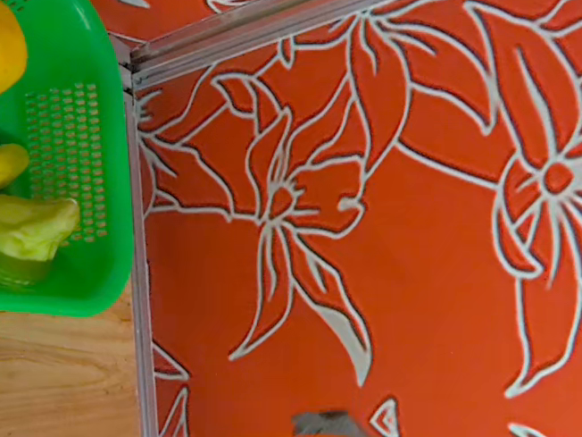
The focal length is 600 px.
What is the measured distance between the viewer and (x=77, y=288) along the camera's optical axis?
0.494m

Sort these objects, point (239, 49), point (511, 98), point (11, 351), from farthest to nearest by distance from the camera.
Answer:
point (239, 49) → point (511, 98) → point (11, 351)

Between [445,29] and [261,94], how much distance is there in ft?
0.727

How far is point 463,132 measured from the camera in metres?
0.627

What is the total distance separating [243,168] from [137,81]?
18.6 cm

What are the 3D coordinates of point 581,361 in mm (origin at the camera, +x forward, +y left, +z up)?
(532, -273, -125)

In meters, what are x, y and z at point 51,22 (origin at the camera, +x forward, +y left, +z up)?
(0.553, 0.199, 0.149)

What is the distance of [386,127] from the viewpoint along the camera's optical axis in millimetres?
668

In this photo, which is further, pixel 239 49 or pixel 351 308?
pixel 239 49

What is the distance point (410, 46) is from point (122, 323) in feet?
1.360

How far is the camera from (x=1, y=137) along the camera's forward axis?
0.563 meters

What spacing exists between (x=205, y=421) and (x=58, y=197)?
306mm

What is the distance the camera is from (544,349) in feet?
1.801

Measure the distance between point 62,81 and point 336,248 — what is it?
305 millimetres

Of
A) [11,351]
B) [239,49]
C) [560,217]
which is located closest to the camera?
[11,351]

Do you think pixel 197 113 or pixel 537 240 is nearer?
pixel 537 240

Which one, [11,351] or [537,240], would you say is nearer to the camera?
[11,351]

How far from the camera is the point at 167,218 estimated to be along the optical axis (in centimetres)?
78.2

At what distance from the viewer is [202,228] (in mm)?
756

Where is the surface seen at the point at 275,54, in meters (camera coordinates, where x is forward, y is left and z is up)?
(0.749, 0.014, 0.176)

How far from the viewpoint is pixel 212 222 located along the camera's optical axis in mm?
749

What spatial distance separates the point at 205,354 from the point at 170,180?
0.694 ft

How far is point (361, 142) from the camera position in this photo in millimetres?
677
